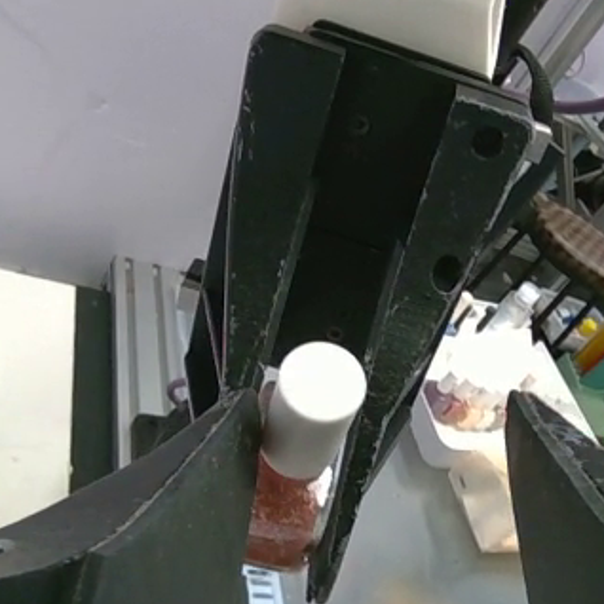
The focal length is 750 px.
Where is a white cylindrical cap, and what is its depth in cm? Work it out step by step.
Pixel: (320, 390)
Endpoints: (272, 391), (348, 429)
Size in pixels = sqrt((348 - 272)**2 + (429 - 391)**2) = 85 px
Real size ~ 1.6 cm
Distance = focal length * real size / size in pixels = 750 * 1.6 / 85 = 14.1 cm
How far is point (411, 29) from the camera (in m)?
0.192
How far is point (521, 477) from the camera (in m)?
0.133
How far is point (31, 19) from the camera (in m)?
0.587
